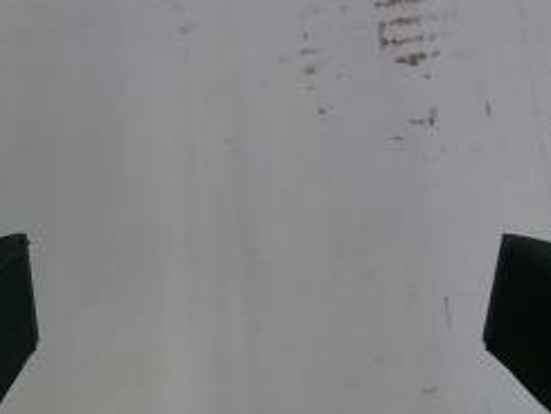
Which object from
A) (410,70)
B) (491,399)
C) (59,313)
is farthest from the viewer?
(410,70)

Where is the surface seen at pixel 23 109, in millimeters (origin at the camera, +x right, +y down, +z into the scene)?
(-129, -50, 237)

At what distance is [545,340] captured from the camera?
0.088m

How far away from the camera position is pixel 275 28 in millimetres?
262

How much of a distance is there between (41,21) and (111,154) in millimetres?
81

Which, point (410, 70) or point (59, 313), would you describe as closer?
point (59, 313)

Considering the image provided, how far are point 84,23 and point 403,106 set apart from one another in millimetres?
172

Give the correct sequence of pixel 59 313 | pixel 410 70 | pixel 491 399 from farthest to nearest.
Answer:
pixel 410 70 → pixel 491 399 → pixel 59 313

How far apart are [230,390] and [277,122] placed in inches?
5.33

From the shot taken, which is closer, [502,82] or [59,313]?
[59,313]

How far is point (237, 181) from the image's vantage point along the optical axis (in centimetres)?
24.8

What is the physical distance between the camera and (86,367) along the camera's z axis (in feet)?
0.734

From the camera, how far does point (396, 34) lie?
27.1cm

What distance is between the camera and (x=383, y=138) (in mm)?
262

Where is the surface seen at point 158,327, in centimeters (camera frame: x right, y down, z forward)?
(-5.7, 5.9, 23.1)

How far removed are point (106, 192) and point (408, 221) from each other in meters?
0.153

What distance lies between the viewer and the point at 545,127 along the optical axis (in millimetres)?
275

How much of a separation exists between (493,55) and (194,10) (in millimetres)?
160

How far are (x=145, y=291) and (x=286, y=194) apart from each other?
0.086 meters

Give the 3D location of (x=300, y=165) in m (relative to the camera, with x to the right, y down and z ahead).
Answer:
(0.012, -0.021, 0.253)

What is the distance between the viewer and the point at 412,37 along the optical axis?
0.272 metres

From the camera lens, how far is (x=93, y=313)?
0.748 feet
